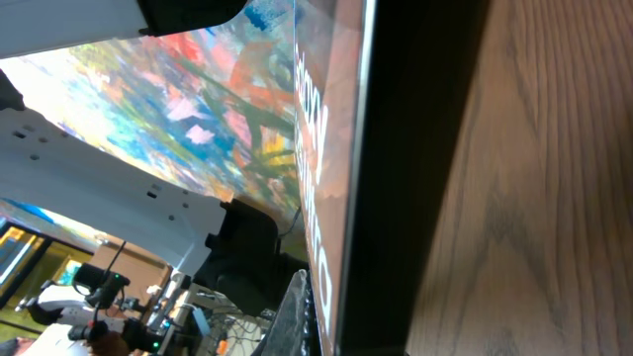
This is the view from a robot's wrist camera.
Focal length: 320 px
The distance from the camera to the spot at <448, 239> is 28 cm.
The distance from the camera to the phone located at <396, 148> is 5 cm.
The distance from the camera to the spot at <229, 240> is 31 cm.
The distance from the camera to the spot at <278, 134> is 114 cm.
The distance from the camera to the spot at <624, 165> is 19 cm.
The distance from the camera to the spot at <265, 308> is 32 cm.
